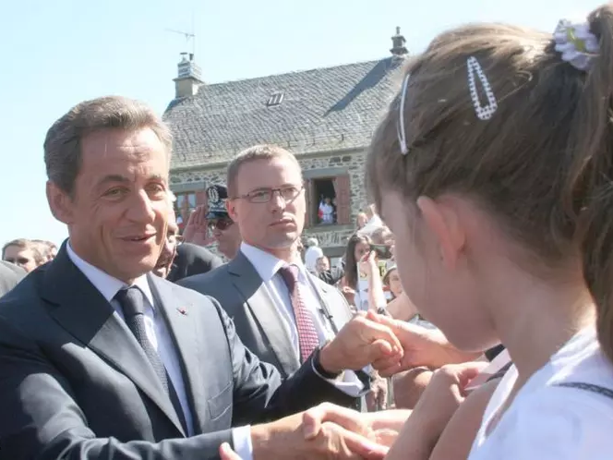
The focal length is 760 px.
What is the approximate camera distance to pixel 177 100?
33.2 meters

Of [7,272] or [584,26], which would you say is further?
[7,272]

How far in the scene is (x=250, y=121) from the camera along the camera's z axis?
30088 mm

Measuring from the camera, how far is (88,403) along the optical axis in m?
2.34

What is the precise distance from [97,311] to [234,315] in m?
1.54

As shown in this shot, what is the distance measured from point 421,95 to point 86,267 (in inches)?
68.6

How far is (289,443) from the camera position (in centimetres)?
227

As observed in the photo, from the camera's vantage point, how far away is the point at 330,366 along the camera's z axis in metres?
2.97

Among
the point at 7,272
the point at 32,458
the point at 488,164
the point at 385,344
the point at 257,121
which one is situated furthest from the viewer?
the point at 257,121

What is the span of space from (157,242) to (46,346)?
0.64 metres

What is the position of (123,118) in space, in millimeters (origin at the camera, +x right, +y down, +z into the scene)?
(-666, -404, 2743)

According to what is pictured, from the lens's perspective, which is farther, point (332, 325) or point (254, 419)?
point (332, 325)

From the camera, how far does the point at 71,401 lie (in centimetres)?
226

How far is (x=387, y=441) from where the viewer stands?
236cm

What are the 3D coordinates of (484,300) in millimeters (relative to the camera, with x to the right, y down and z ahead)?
(306, 122, 1309)

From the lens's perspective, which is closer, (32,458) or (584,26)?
(584,26)

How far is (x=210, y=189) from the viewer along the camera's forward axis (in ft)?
20.2

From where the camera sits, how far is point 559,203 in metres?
1.18

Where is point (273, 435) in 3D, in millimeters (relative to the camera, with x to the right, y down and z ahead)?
(-99, 622, 2290)

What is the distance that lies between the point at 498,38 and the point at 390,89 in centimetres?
35

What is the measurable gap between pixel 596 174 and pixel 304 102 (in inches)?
1142

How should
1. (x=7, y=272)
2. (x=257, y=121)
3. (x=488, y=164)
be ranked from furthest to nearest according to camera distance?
1. (x=257, y=121)
2. (x=7, y=272)
3. (x=488, y=164)

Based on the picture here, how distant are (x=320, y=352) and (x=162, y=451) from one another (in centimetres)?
95
